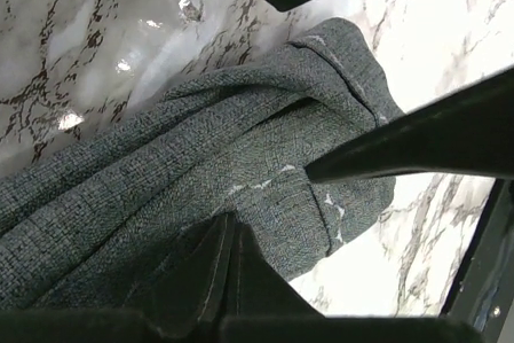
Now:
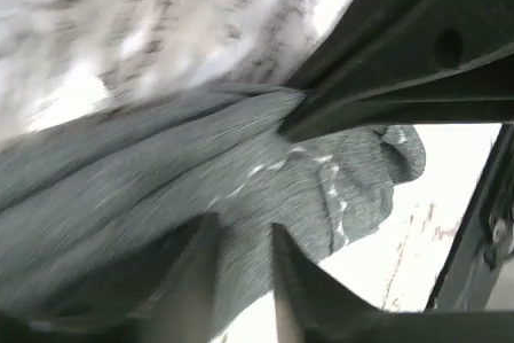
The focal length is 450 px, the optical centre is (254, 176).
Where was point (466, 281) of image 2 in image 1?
[496, 260]
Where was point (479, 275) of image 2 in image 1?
[510, 253]
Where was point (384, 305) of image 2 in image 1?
[400, 294]
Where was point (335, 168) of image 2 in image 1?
hidden
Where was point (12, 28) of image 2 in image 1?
out of view
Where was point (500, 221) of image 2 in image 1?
out of view
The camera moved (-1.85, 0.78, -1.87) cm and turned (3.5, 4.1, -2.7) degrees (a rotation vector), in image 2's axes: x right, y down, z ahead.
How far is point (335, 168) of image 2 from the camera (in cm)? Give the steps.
Same point in image 1: hidden, so can't triangulate
Depth ≈ 18.7 cm
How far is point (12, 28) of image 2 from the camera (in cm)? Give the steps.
Same point in image 1: out of view, so can't triangulate
Depth ≈ 10.8 cm
